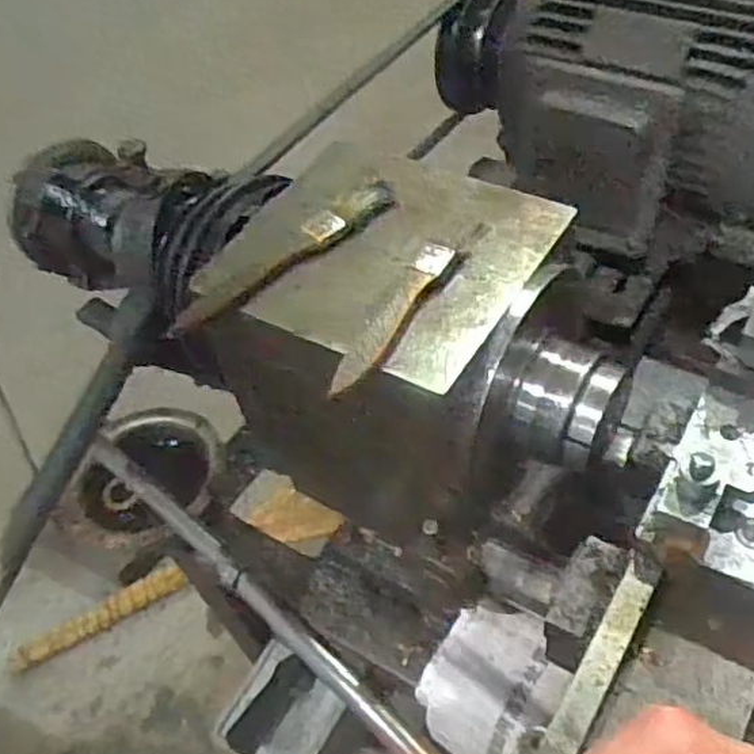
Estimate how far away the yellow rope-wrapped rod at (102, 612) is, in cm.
140.4
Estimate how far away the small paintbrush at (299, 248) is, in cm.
45.3
